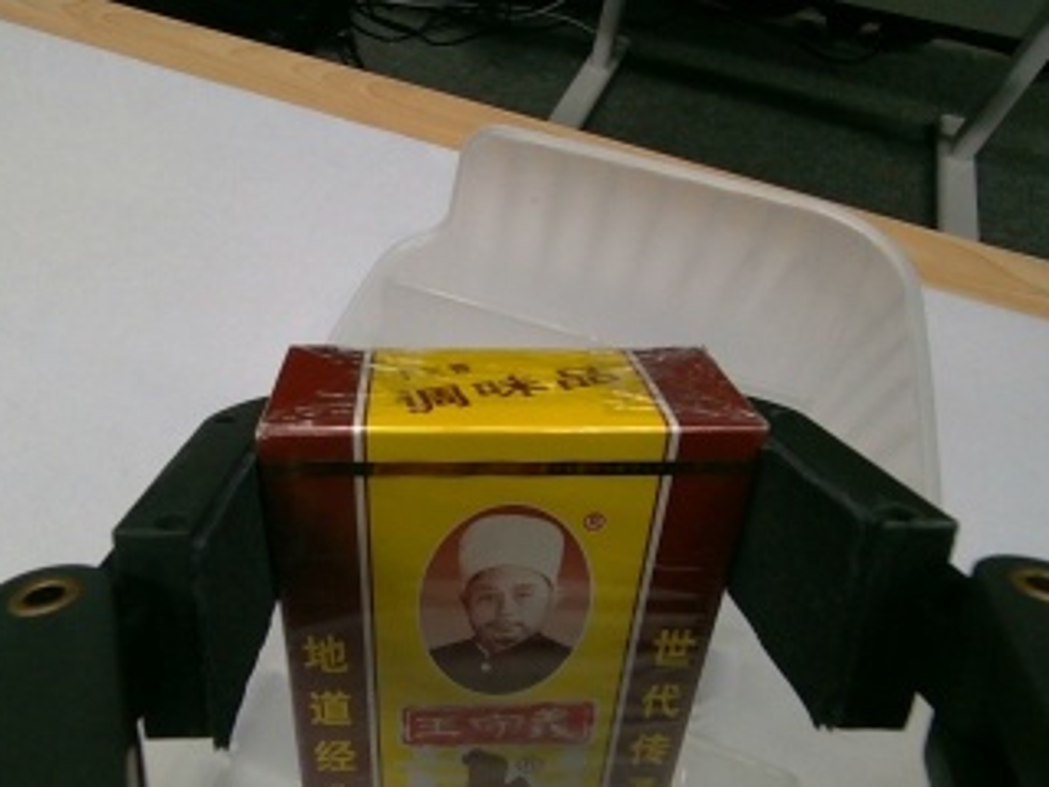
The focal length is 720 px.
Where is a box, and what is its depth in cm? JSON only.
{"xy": [503, 486], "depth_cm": 8.2}
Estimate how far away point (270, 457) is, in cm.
8.1
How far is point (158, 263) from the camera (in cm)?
29.5
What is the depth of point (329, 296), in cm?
29.0
